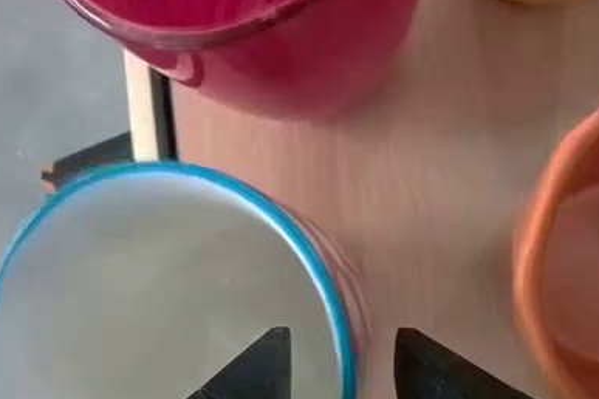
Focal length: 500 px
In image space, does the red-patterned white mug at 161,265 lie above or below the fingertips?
The red-patterned white mug at 161,265 appears above the fingertips in the image.
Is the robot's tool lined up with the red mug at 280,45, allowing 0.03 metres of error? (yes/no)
No.
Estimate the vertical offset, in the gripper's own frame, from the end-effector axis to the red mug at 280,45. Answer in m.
Go 0.063 metres up.
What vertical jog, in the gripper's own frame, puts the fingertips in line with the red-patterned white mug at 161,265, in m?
Shift 0.010 metres up to line up.
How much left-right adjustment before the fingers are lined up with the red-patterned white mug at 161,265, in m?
Just about 0.048 metres left.
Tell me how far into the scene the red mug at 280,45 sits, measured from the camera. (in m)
0.108 metres.
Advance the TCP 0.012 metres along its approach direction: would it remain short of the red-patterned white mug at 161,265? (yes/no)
Yes.
